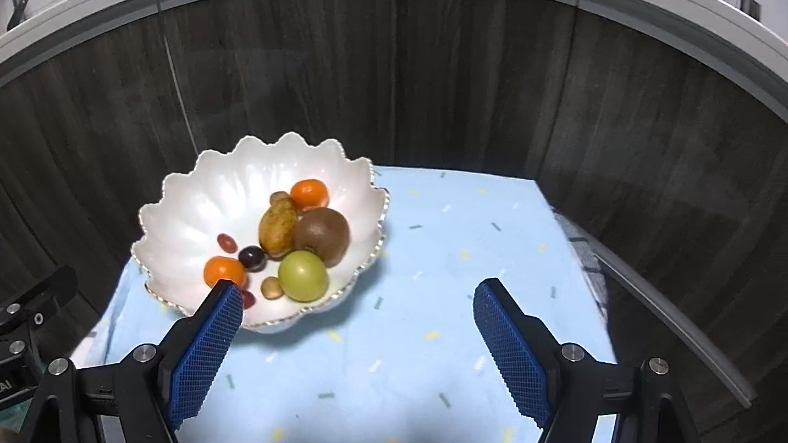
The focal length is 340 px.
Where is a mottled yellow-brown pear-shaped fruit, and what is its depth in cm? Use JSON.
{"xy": [277, 230], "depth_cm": 35.0}
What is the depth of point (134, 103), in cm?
45.4
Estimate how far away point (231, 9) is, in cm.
46.4
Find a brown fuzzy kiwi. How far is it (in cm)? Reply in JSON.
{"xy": [322, 236], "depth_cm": 33.6}
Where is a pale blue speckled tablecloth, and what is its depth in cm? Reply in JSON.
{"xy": [407, 387], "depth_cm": 25.8}
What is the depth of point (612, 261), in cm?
39.8
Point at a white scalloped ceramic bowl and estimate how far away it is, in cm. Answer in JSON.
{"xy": [199, 201], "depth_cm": 40.9}
